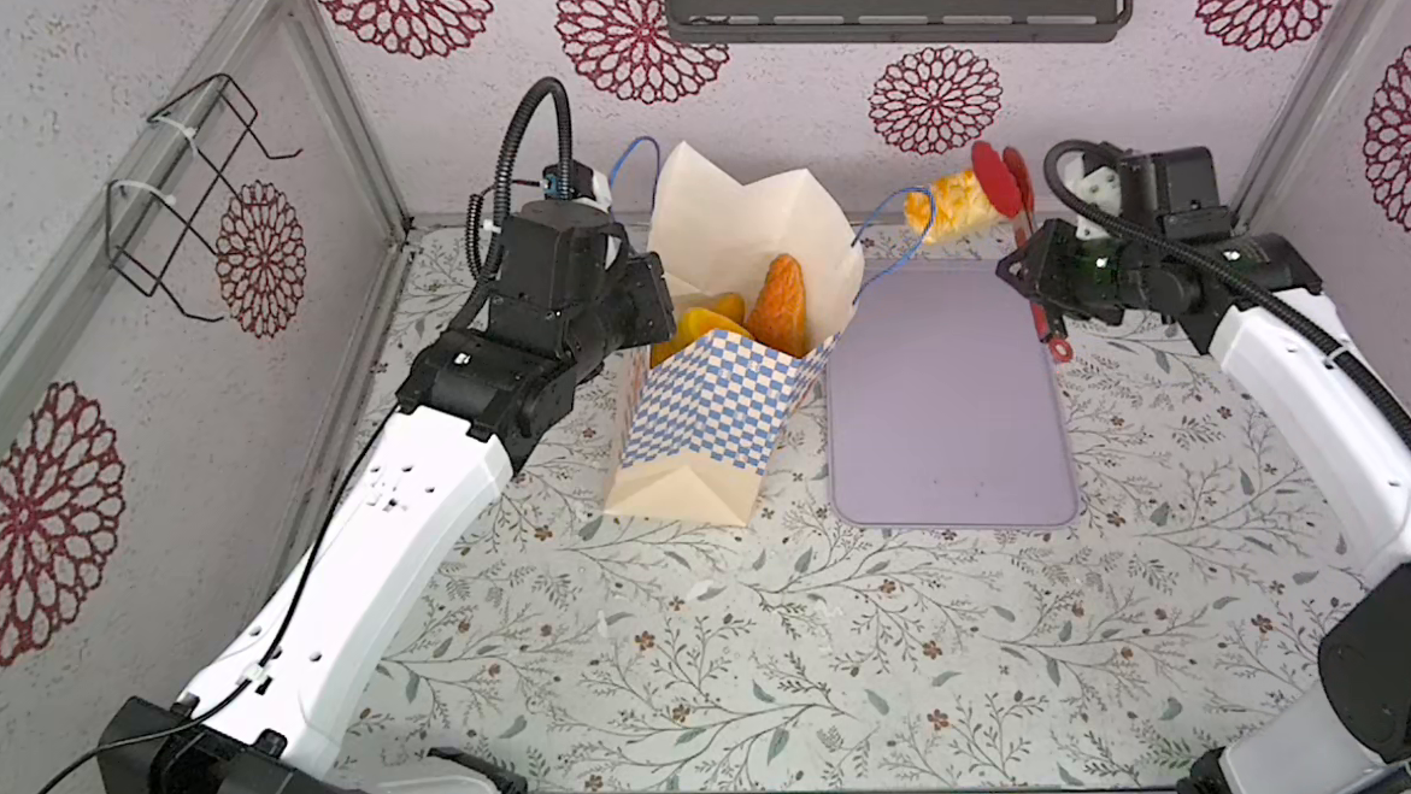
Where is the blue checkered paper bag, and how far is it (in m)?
(706, 421), 0.845 m
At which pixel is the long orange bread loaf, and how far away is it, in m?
(779, 319), 0.934 m
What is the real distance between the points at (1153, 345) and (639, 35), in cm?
73.0
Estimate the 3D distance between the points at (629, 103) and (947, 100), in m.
0.41
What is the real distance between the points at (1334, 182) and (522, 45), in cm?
100.1
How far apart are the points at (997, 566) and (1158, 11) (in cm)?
66.6
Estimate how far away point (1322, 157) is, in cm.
113.1
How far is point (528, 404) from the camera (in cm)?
52.0
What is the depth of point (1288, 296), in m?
0.56
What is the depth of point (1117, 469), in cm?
100.0
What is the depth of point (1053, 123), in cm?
117.5
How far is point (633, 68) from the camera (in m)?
1.10
